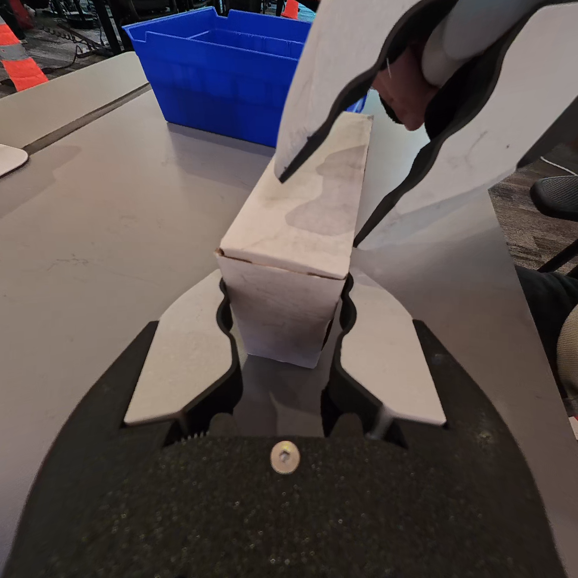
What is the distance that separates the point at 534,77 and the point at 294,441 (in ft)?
0.394

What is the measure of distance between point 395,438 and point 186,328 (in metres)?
0.072

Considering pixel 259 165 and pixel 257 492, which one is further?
pixel 259 165

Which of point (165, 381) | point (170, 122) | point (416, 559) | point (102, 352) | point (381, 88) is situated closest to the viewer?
point (416, 559)

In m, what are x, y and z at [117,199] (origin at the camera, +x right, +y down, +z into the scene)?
(-0.190, -0.099, 0.269)

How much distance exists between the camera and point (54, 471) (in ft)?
0.165

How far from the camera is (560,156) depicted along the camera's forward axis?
1.865 meters

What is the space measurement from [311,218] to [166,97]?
38.9 centimetres

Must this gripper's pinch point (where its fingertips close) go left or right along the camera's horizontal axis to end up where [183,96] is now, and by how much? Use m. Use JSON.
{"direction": "left", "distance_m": 0.146}

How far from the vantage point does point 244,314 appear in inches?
5.09

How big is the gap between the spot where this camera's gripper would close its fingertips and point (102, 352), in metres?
0.146

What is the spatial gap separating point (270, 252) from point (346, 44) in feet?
0.219

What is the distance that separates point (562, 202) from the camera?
0.984ft

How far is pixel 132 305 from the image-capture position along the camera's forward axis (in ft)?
0.643

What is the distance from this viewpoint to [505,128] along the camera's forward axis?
0.075 m

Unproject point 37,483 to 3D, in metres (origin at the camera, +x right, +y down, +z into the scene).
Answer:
(-0.050, 0.039, 0.049)

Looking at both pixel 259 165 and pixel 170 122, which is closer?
pixel 259 165

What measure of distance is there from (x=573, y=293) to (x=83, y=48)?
168.67 inches

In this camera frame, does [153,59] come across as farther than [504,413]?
Yes

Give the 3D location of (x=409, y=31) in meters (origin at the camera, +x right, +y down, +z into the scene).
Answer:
(0.039, -0.083, 0.078)

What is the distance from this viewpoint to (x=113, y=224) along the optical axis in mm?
247

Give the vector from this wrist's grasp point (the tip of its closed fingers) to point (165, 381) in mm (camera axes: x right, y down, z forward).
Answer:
(-34, 36, -75)

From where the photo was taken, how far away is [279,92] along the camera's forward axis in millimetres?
290

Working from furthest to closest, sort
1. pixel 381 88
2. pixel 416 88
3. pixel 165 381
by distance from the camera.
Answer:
pixel 381 88 > pixel 416 88 > pixel 165 381

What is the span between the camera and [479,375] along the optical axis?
180 millimetres

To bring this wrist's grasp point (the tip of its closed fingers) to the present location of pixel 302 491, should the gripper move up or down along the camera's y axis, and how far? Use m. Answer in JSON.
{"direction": "down", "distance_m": 0.047}

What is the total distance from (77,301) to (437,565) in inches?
9.86
